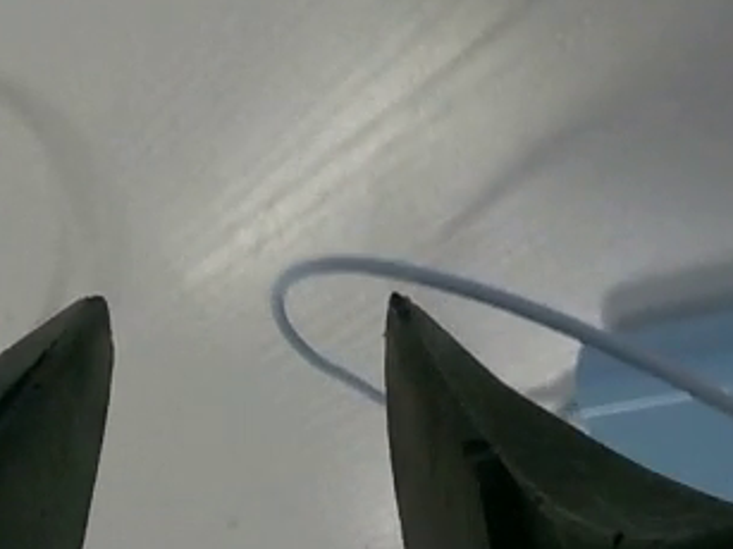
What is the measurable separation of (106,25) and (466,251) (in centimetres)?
12.1

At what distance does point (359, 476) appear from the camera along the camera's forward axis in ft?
0.876

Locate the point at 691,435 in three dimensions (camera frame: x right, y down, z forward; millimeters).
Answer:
(64, 32, 196)

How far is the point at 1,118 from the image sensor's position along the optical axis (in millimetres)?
284

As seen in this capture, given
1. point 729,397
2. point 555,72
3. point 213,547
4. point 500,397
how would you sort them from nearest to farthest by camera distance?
point 500,397 → point 729,397 → point 555,72 → point 213,547

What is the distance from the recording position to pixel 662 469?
201 mm

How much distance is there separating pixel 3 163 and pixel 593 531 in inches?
10.36

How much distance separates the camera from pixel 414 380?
4.39 inches

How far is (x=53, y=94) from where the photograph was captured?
0.897 ft

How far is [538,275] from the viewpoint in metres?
0.230

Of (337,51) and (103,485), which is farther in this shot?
(103,485)

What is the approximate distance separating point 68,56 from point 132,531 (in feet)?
0.509

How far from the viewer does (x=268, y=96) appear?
0.245 metres

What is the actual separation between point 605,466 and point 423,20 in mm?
156

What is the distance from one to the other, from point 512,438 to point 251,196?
0.171m

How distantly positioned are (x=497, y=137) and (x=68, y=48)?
0.130 meters

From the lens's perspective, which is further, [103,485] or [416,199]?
[103,485]

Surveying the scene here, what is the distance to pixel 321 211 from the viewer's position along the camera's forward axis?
0.249 m

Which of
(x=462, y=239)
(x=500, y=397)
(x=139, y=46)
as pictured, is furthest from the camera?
(x=139, y=46)

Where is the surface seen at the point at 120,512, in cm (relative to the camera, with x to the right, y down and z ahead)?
(-8.2, 7.8, 31.0)

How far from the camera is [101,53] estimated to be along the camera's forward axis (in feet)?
0.862

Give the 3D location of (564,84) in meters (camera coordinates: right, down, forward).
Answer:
(0.045, -0.043, 0.215)

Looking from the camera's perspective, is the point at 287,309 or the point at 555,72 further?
the point at 287,309
